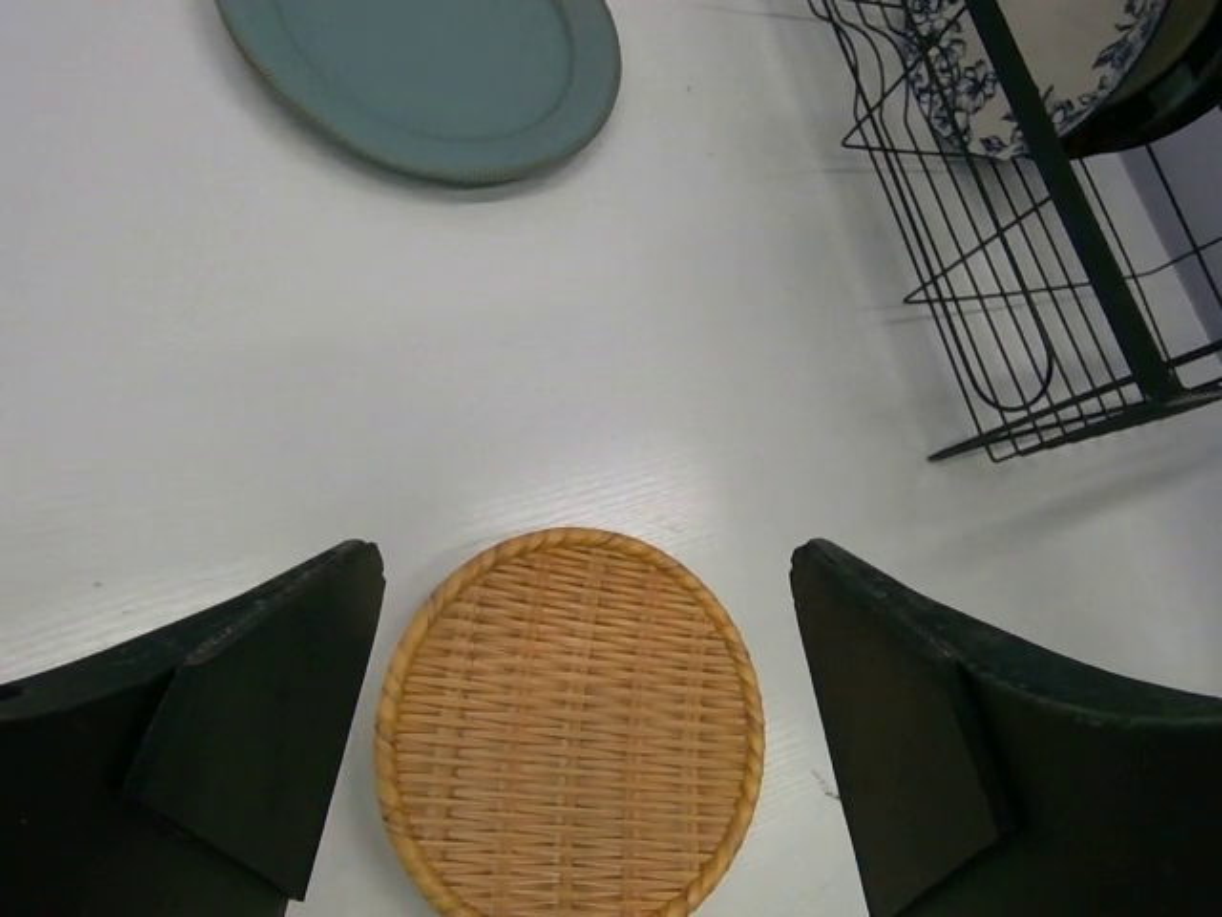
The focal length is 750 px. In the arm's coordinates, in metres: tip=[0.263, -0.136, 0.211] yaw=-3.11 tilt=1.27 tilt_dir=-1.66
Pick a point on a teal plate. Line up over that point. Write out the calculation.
Teal plate: at (447, 90)
Spot straight below the gripper: (441, 654)
Error right in the picture: about -0.021 m
Error up in the picture: about 0.299 m
Picture right, in the arm's axes = (cos(yaw), sin(yaw)) = (cos(-3.11), sin(-3.11)) = (-1.000, -0.032)
Picture up, in the arm's axes = (-sin(yaw), cos(yaw)) = (0.032, -1.000)
Move = error right * picture right + error up * picture up = -0.021 * (-1.000, -0.032) + 0.299 * (0.032, -1.000) = (0.031, -0.298) m
Goal = tip + move = (0.263, -0.136) + (0.031, -0.298) = (0.294, -0.434) m
Distance to move = sqrt(0.031^2 + (-0.298)^2) = 0.300 m
Lined up to begin with (within 0.02 m)? 0.300 >= 0.02, so no
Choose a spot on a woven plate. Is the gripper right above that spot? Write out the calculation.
Woven plate: at (569, 749)
Spot straight below the gripper: (441, 654)
Error right in the picture: about 0.059 m
Error up in the picture: about -0.038 m
Picture right, in the arm's axes = (cos(yaw), sin(yaw)) = (cos(-3.11), sin(-3.11)) = (-1.000, -0.032)
Picture up, in the arm's axes = (-sin(yaw), cos(yaw)) = (0.032, -1.000)
Move = error right * picture right + error up * picture up = 0.059 * (-1.000, -0.032) + (-0.038) * (0.032, -1.000) = (-0.060, 0.036) m
Goal = tip + move = (0.263, -0.136) + (-0.060, 0.036) = (0.203, -0.100) m
Distance to move = sqrt((-0.060)^2 + 0.036^2) = 0.070 m
Lined up (within 0.02 m)? 0.070 >= 0.02, so no
